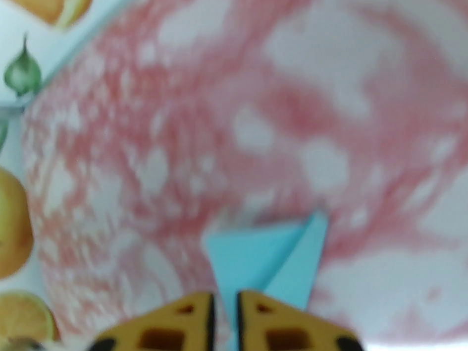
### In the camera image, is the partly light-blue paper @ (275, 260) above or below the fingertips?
Above

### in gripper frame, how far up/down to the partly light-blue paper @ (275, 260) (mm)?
Down 69 millimetres

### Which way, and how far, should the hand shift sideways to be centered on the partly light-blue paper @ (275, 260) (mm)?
Right 28 millimetres

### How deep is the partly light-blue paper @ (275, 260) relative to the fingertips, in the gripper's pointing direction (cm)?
8.7 centimetres

